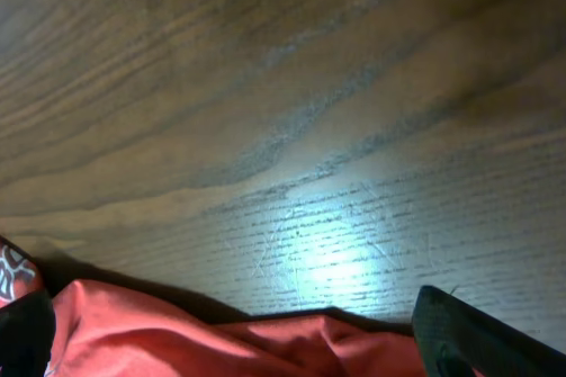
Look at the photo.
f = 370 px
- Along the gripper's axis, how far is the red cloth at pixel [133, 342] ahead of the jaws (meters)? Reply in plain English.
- Along the tool axis, the red cloth at pixel [133, 342] sits beyond the tool tip by 0.091 m.
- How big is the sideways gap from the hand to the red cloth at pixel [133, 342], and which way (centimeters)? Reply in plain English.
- The side-to-side move that centers the gripper on the red cloth at pixel [133, 342] is 6.0 cm to the left.
